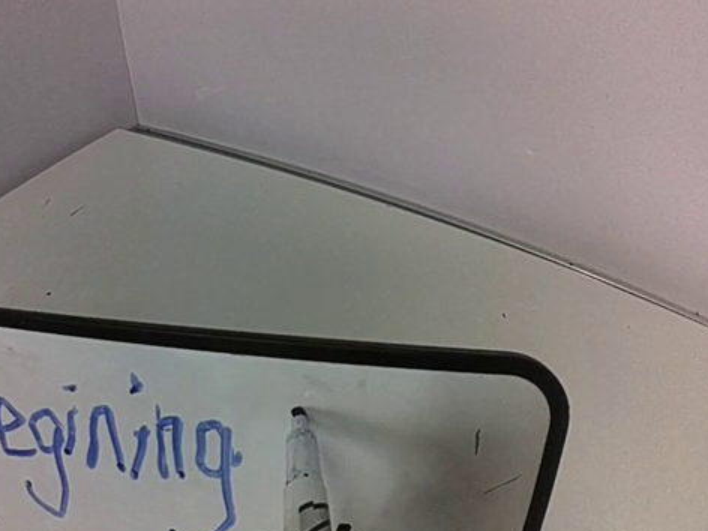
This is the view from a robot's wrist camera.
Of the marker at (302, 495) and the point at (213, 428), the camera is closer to the marker at (302, 495).
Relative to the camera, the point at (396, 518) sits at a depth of 150 millimeters.
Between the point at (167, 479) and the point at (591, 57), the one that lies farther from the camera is the point at (591, 57).
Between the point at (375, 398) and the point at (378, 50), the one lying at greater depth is the point at (378, 50).
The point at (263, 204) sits 572 millimeters from the camera.
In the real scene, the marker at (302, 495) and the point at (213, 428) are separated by 60 millimeters, point to point.
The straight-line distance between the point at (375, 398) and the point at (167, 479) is 79 millimeters.
